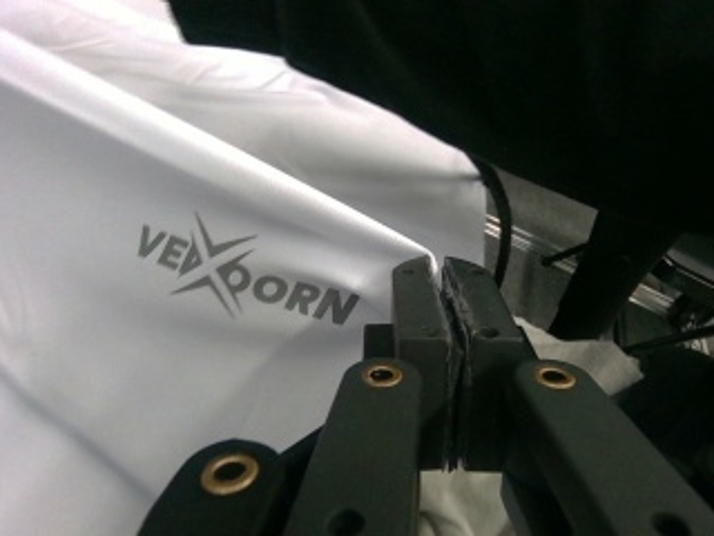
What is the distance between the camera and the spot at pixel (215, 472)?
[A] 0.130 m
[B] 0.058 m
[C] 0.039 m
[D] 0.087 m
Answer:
B
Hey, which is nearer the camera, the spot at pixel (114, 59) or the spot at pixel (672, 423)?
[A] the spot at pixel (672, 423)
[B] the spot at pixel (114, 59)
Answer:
A
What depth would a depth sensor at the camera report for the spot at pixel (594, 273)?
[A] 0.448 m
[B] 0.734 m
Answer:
A
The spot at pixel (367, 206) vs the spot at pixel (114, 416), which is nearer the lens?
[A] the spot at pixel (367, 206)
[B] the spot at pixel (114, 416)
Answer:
B
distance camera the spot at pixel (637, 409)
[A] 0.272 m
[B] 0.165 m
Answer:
A
